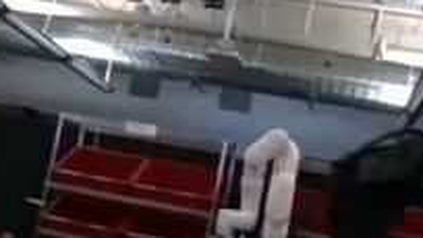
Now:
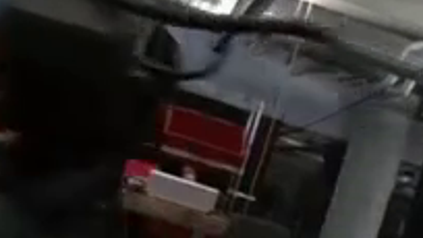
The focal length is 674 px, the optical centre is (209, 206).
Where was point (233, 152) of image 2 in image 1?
out of view
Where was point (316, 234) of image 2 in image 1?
out of view
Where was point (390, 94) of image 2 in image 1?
out of view
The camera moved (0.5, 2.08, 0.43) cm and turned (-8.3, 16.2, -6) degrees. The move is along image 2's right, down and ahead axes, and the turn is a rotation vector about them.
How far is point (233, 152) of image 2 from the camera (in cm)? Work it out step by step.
Match in image 1: out of view, so can't triangulate
Depth: about 439.0 cm
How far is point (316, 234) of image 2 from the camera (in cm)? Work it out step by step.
Match in image 1: out of view, so can't triangulate
Depth: about 512.5 cm
